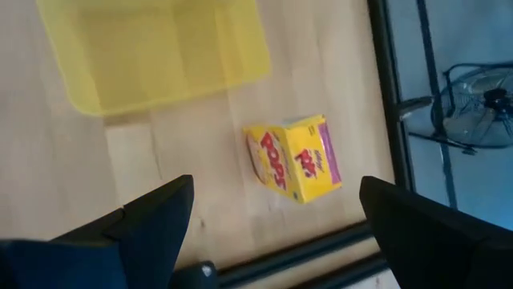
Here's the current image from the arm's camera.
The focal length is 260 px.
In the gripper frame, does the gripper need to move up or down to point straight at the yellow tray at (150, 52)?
For pointing at the yellow tray at (150, 52), the required vertical shift in the end effector's frame is up.
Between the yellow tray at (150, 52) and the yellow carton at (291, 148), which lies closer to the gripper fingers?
The yellow carton is the nearer one.
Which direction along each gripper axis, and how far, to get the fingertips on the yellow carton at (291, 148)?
Go 1.9 cm right, 2.4 cm down and 10.5 cm forward.
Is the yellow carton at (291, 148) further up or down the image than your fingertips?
The yellow carton at (291, 148) is further up in the image.
